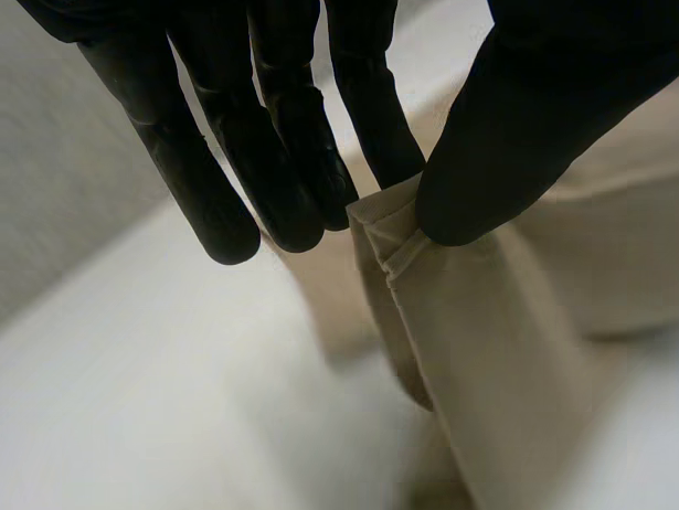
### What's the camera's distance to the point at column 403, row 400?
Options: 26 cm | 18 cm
26 cm

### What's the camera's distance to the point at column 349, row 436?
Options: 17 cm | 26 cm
26 cm

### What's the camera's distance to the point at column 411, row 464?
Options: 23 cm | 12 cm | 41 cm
23 cm

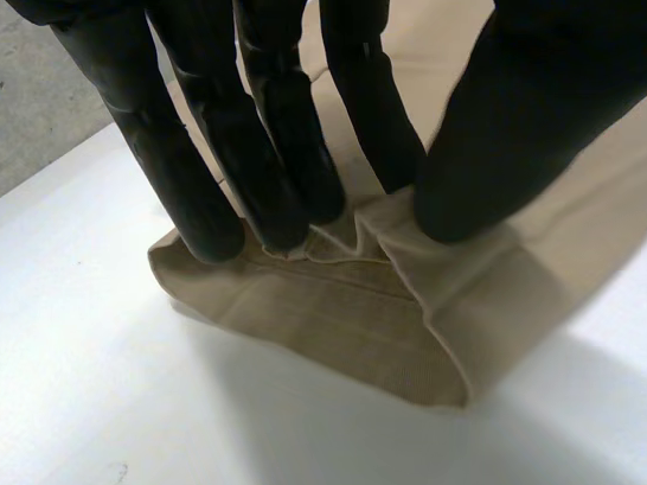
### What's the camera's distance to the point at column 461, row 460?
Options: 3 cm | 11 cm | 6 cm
11 cm

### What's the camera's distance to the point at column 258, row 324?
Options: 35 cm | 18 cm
18 cm

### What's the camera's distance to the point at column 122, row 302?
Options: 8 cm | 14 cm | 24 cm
24 cm

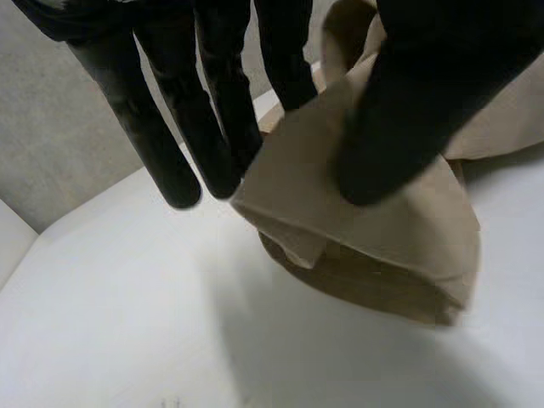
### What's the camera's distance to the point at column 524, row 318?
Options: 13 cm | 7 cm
13 cm

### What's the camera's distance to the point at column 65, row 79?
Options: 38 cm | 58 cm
58 cm

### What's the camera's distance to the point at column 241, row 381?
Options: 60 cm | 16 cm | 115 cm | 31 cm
16 cm

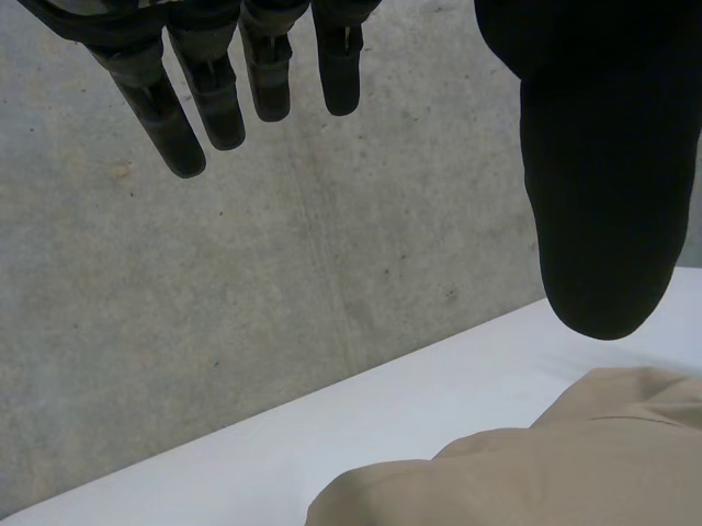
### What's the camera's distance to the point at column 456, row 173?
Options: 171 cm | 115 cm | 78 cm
78 cm

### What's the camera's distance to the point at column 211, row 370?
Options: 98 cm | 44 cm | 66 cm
66 cm

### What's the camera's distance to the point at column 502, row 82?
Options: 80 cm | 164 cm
80 cm

